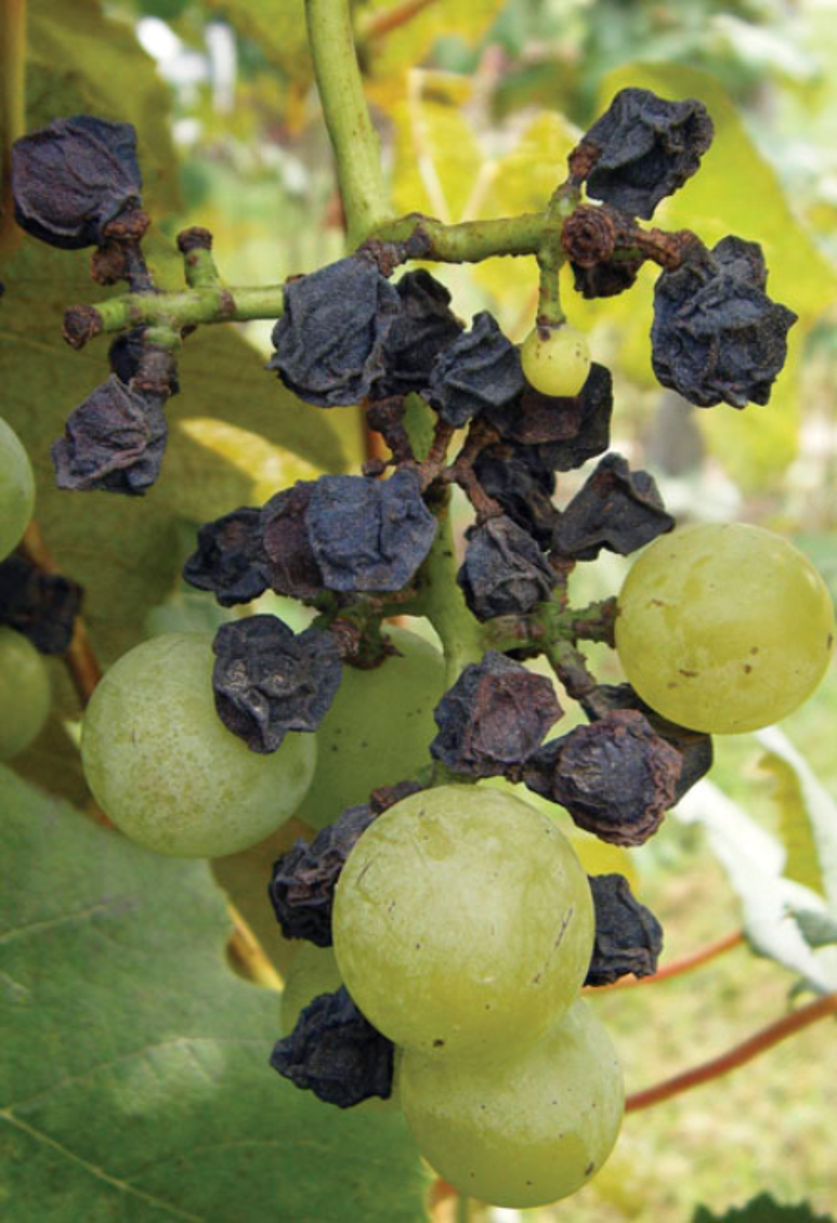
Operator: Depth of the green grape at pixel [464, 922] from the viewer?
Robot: approximately 13 cm
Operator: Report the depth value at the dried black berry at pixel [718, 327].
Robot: approximately 14 cm
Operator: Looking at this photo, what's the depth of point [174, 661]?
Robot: approximately 15 cm
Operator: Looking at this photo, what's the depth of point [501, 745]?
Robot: approximately 14 cm
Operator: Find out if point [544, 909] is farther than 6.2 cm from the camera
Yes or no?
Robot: yes
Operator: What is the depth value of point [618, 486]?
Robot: approximately 15 cm
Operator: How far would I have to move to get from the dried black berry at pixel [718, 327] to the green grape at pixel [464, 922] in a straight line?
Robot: approximately 4 cm
